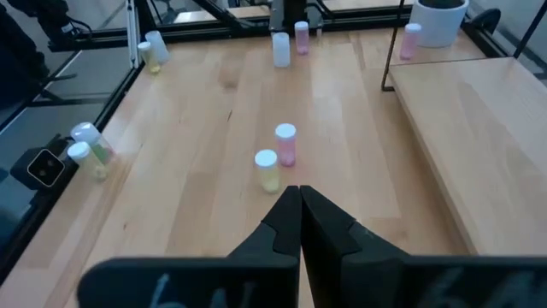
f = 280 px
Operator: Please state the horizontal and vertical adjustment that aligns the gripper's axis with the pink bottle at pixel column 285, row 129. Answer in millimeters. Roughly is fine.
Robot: right: 7 millimeters and down: 46 millimeters
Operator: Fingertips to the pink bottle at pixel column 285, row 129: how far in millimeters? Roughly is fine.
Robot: around 255 millimeters
